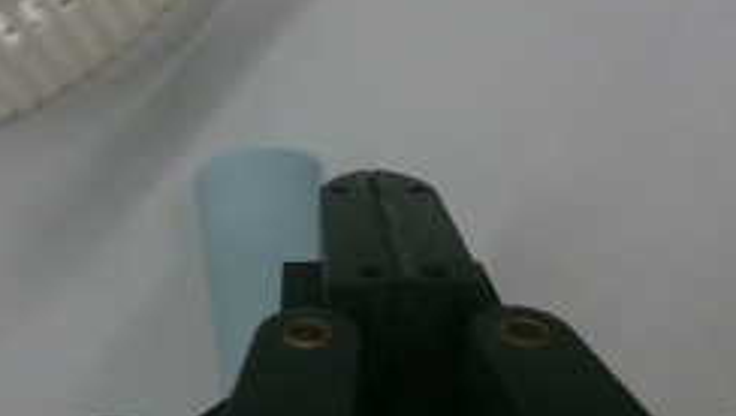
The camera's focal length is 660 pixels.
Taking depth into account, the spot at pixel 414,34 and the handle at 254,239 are 77mm apart.
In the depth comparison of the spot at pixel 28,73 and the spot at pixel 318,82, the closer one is the spot at pixel 28,73.
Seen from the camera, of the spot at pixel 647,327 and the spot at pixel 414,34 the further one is the spot at pixel 414,34.
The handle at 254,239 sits 168mm from the camera.
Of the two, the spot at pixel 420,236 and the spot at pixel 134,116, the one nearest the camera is the spot at pixel 420,236.
